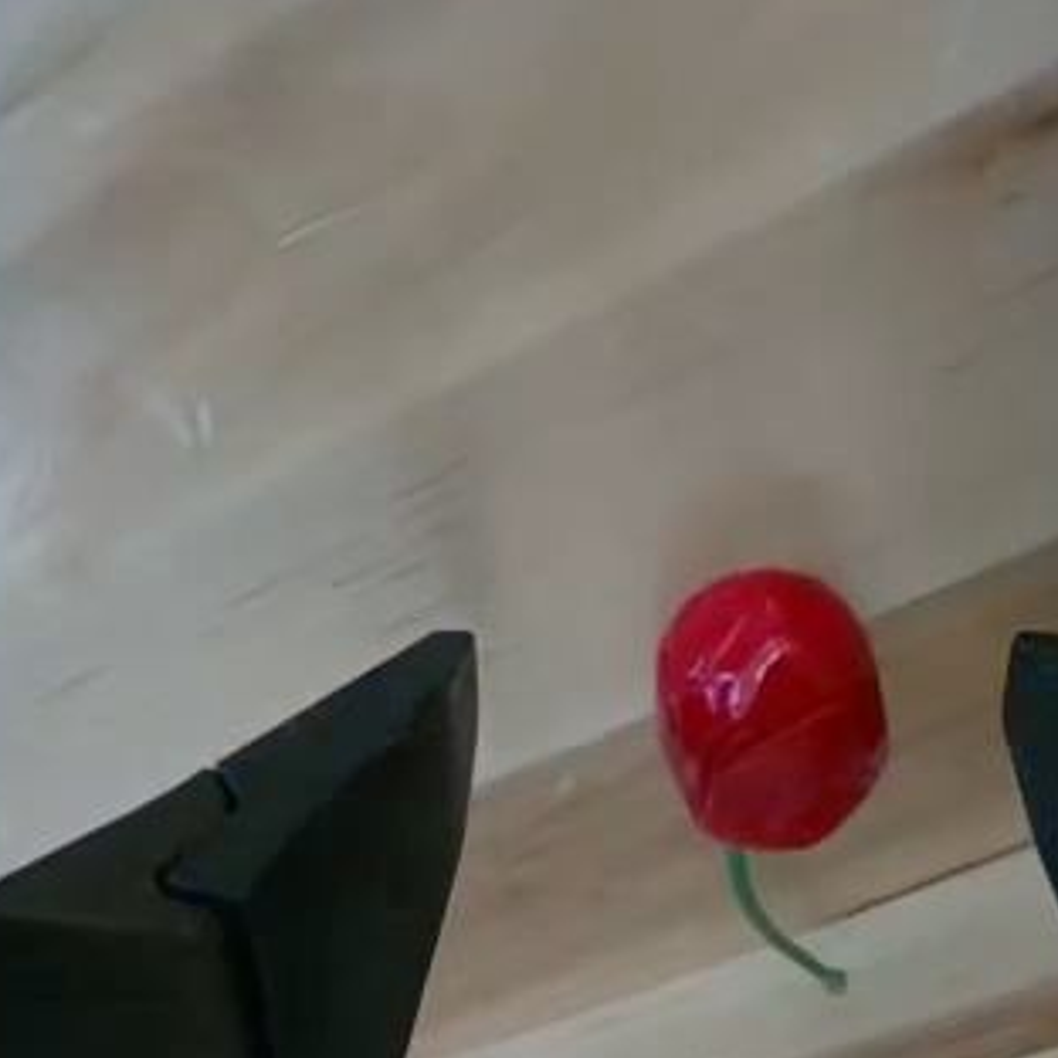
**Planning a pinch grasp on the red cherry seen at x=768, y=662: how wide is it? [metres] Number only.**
0.020

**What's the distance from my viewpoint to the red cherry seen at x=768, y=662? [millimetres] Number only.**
98

